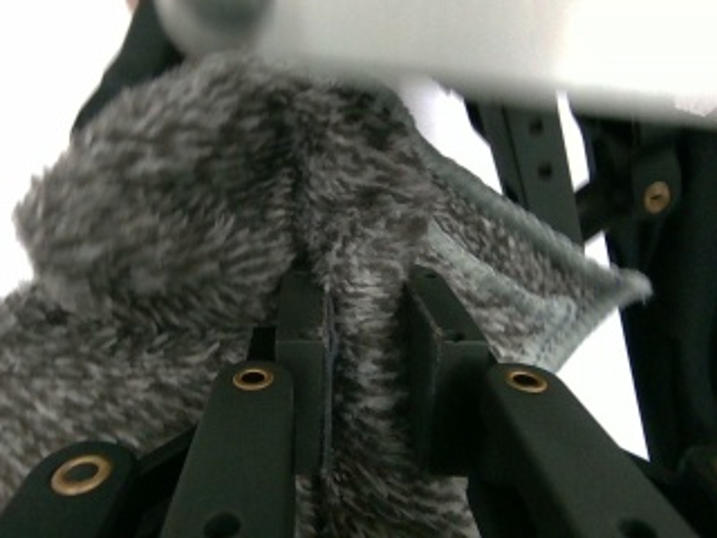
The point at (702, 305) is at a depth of 10.0 in.
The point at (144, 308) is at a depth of 3.8 in.
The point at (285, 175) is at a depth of 3.6 in.
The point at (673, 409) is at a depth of 9.5 in.
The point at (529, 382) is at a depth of 2.9 in.
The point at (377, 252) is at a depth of 3.5 in.
